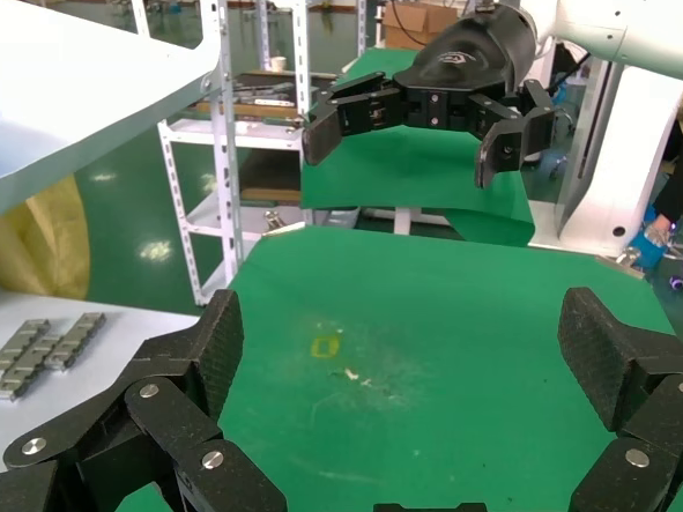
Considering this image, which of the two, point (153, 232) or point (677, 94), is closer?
point (677, 94)

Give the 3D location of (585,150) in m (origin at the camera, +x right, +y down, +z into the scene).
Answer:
(0.877, -0.379, 1.775)

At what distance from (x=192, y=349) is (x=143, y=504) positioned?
0.364 metres

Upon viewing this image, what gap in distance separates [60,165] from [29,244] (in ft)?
1.804

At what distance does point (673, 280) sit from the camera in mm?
2137

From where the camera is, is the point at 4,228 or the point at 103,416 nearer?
the point at 103,416

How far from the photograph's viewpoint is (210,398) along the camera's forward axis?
12.5cm

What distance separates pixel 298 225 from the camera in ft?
2.675

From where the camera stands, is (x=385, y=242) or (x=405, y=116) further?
(x=385, y=242)

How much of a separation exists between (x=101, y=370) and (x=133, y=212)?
1893 millimetres

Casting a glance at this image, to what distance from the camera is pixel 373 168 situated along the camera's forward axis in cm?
134.0

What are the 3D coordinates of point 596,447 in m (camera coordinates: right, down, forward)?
(0.247, 0.186, 0.468)

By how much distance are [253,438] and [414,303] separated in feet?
0.900

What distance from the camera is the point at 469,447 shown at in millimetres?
466

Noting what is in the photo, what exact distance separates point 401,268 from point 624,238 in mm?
1420

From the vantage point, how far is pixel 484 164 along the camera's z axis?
0.263m

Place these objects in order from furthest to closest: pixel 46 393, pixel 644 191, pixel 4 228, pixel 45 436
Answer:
pixel 644 191 > pixel 4 228 > pixel 46 393 > pixel 45 436

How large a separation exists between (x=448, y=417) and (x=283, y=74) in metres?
1.575

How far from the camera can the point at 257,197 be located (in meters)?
1.758

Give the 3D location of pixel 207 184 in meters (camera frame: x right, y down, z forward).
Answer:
(-0.711, -0.380, 2.723)

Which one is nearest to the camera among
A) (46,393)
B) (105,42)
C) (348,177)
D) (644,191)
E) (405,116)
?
(405,116)

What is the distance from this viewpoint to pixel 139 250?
84.80 inches

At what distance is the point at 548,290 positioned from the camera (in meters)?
0.680
